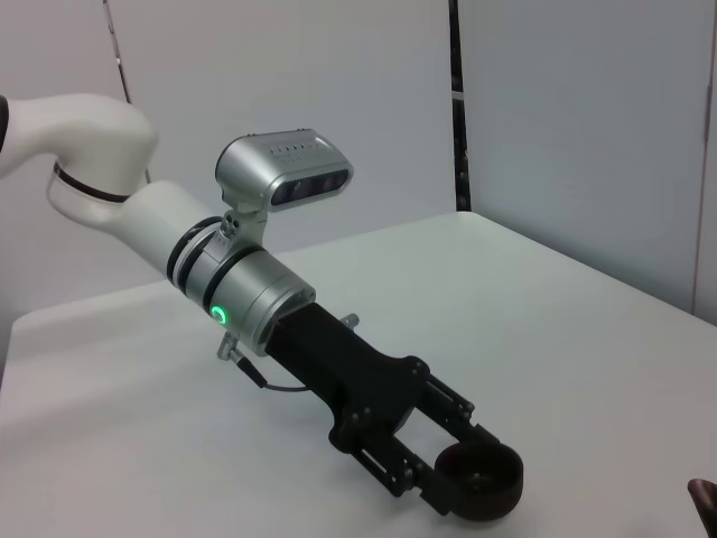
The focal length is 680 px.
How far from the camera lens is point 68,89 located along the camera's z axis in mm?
716

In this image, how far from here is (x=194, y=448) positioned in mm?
514

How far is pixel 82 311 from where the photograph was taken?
2.526 ft

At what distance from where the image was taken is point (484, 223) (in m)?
0.921

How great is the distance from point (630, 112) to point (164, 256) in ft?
1.511

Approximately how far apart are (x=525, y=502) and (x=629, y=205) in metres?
0.375

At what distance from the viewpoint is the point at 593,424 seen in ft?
1.630

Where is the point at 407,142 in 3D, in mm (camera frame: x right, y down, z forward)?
(55, -170, 901)

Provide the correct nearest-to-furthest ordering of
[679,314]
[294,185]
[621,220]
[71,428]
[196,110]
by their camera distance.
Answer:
[294,185] → [71,428] → [679,314] → [621,220] → [196,110]

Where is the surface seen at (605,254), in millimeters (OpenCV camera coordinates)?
(261, -17, 744)

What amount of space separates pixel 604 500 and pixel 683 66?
0.375 m

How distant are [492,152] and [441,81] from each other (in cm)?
11.4

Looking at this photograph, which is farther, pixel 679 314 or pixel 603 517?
pixel 679 314

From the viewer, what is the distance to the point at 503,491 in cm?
40.5

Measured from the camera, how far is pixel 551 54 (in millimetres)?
735

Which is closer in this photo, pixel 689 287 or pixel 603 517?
pixel 603 517

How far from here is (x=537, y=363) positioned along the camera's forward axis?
581 millimetres
